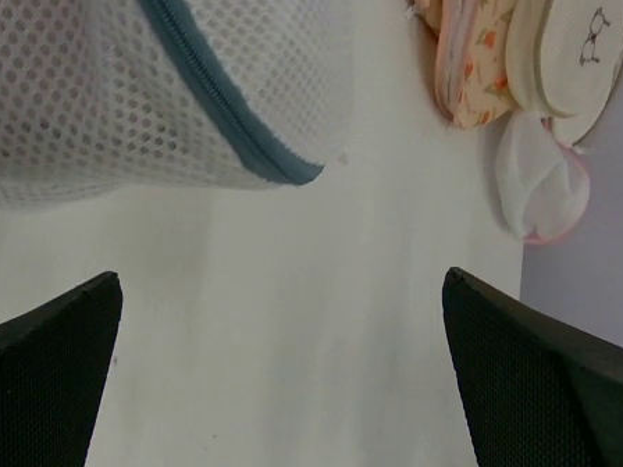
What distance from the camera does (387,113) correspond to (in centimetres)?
45.1

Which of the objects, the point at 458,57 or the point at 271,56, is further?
the point at 458,57

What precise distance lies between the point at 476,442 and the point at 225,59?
110mm

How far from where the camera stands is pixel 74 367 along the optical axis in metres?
0.116

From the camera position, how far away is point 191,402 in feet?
0.981

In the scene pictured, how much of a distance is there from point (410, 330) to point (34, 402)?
0.417 metres

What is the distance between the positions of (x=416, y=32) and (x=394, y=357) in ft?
0.938

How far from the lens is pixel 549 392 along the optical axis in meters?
0.091

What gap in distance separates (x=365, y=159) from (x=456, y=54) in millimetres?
132

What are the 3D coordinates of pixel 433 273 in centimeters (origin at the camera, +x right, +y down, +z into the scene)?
(11.3, 3.7, 51.7)

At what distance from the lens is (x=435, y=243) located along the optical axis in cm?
52.1

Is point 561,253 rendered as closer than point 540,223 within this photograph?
No

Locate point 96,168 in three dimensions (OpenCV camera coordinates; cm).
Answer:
(-6.1, -1.8, 15.0)

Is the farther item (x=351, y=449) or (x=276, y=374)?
(x=351, y=449)

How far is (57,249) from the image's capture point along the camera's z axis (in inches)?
9.37

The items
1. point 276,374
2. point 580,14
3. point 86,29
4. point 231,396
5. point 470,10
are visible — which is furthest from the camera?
point 580,14

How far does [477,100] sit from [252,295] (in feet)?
1.068

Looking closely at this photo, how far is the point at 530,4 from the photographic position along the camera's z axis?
523mm

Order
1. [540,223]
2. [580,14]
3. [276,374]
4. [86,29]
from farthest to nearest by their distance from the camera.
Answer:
[540,223] → [580,14] → [276,374] → [86,29]

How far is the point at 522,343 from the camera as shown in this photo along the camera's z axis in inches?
3.95

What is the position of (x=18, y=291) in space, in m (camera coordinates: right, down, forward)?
(-0.125, 0.025, 0.225)

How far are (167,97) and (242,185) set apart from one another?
0.043m

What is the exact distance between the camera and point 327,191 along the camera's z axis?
15.35 inches
